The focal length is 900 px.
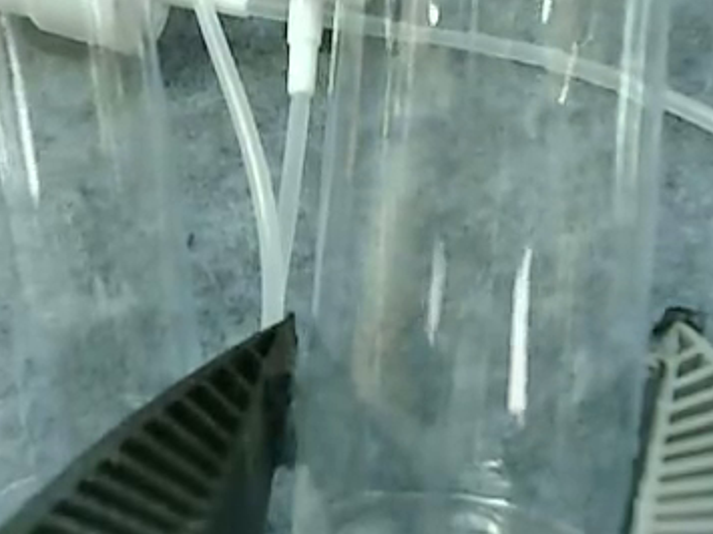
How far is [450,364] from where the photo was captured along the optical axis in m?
0.129

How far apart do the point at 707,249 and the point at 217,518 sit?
3.12 inches

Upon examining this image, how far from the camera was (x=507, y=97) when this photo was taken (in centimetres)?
12.9

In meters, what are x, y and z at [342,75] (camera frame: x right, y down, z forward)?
(-0.002, -0.029, 0.138)

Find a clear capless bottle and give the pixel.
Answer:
[489,219]

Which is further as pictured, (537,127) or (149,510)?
(537,127)

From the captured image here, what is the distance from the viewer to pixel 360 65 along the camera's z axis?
134 millimetres

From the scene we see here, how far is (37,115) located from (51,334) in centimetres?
3.8

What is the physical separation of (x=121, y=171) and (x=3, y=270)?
1.08 inches

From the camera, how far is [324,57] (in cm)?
14.5

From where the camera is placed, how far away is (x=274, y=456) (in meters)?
0.123

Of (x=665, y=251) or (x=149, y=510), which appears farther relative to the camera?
(x=665, y=251)

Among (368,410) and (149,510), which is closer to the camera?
(149,510)

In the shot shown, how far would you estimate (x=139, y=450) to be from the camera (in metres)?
0.103

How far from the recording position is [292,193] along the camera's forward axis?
14.6cm

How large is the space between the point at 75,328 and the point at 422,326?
6.1cm

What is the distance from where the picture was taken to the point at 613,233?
12.8cm

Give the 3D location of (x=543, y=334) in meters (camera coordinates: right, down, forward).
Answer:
(0.026, 0.009, 0.127)
